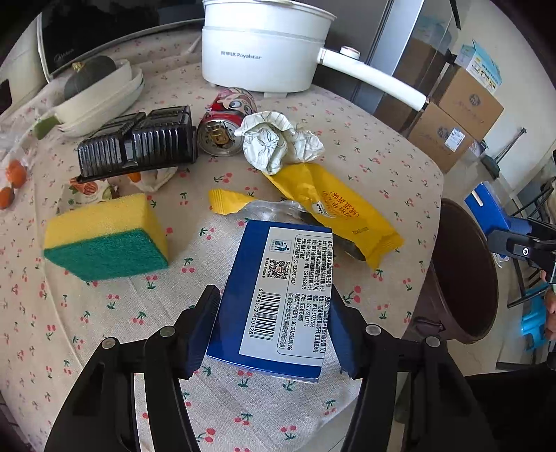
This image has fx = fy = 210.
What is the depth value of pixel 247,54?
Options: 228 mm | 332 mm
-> 228 mm
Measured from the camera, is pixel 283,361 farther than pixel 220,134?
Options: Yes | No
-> No
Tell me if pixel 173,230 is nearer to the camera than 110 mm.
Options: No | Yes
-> No
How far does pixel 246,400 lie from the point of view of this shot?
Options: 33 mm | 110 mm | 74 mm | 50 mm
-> 110 mm
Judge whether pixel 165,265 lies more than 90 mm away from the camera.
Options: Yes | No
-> Yes
